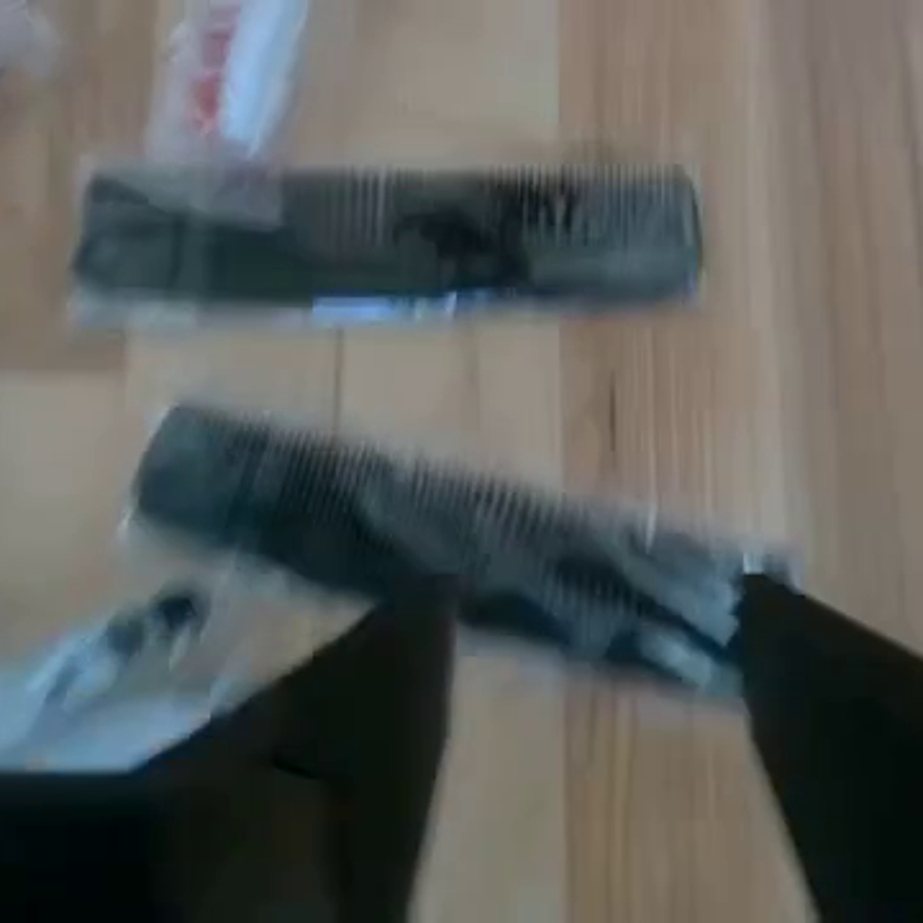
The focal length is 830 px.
Q1. How much does the comb seen at x=242, y=242 measure along its longest side?
A1. 5 inches

